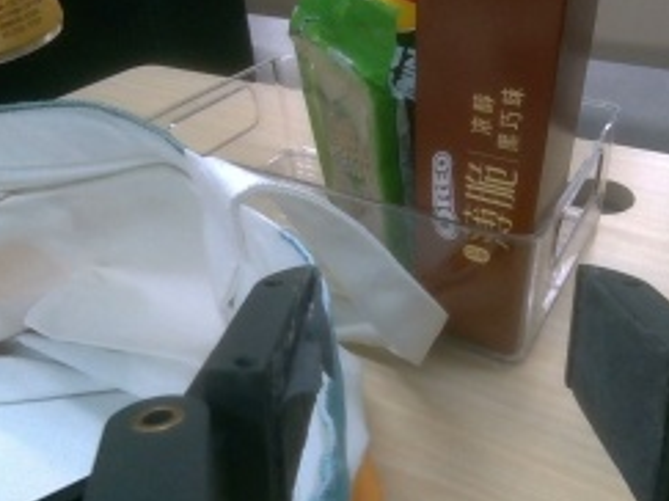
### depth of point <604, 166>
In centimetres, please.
Its depth is about 33.9cm.

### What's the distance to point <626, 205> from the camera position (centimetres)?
The depth is 39.2cm.

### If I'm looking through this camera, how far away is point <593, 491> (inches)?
Estimated at 9.1in.

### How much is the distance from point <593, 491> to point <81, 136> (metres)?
It comes to 0.246m.

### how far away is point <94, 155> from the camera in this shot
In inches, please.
About 9.6in.

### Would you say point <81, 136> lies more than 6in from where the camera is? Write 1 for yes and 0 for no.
1

